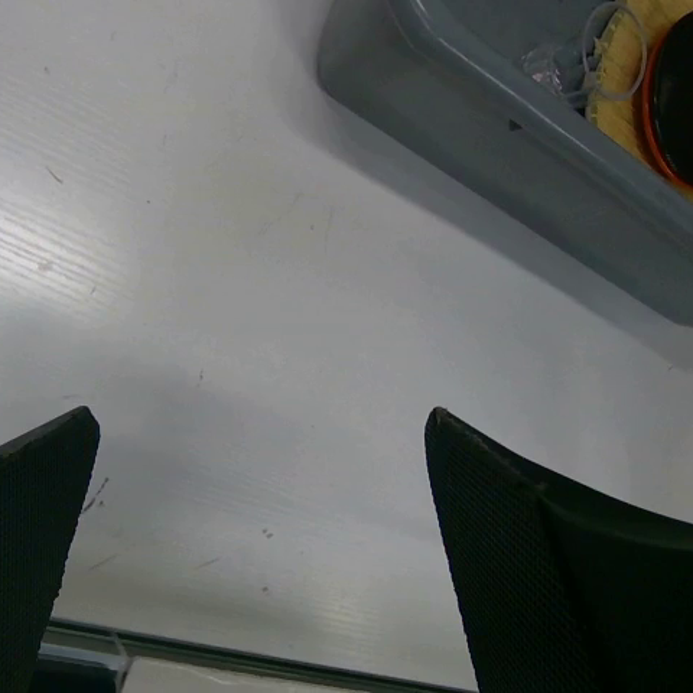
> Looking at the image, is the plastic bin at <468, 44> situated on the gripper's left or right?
right
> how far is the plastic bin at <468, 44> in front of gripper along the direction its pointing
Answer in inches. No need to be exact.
7 in
